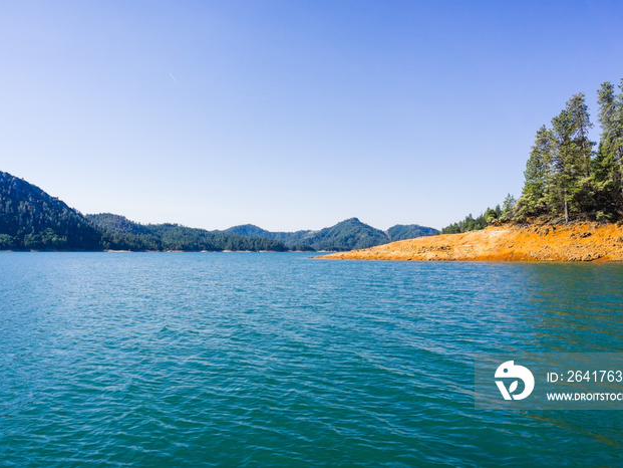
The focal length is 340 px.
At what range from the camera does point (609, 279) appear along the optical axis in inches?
1884

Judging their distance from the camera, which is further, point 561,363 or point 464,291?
point 464,291

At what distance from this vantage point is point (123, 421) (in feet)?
43.8

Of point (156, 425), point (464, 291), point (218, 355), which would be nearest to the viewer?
point (156, 425)

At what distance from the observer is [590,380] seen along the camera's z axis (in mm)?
15982

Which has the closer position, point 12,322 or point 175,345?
point 175,345

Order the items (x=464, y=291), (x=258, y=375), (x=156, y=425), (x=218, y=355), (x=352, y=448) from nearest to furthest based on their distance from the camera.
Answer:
(x=352, y=448) < (x=156, y=425) < (x=258, y=375) < (x=218, y=355) < (x=464, y=291)

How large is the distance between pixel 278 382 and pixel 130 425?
6.51 meters

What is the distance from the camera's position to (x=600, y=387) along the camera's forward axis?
1526cm

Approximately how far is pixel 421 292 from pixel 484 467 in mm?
35645

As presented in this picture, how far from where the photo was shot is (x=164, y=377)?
59.0 ft

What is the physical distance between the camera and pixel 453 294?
41.6 m

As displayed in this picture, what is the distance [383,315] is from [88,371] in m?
22.9

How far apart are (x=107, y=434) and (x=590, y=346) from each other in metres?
25.8

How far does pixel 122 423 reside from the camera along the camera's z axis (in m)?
13.2

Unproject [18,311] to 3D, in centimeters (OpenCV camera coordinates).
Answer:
(-3099, 831, 3609)

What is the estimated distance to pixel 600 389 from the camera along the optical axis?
15.1 m

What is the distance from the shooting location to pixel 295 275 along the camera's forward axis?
79.2 m

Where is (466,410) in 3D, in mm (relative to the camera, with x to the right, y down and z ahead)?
(6315, 7167, 13544)

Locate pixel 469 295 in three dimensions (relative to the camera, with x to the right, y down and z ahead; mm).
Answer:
(19171, 7584, 40620)

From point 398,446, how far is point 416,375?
6487 mm

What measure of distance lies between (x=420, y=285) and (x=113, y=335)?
133ft

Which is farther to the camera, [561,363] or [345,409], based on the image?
[561,363]
